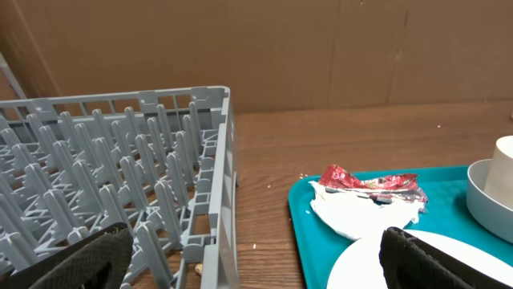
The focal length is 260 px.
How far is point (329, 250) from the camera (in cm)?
28.2
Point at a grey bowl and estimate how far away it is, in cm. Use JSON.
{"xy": [492, 213], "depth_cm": 27.2}
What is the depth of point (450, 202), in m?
0.333
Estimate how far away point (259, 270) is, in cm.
26.9
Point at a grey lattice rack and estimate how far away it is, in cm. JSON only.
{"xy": [111, 155], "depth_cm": 34.0}
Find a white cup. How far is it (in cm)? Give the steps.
Pixel: (499, 180)
Edge pixels: (498, 139), (498, 201)
Span in the image = 201 - 139 = 62 px
Real span ≈ 6.8 cm
Depth = focal length · real span / span in the image = 260 · 6.8 / 62 = 28.5 cm
